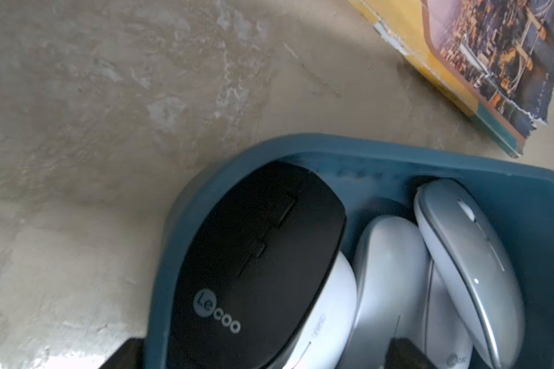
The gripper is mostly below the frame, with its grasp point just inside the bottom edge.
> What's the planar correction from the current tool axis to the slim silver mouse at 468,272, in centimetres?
right: 10.0, down: 2.5
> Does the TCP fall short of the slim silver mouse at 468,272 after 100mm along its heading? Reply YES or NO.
NO
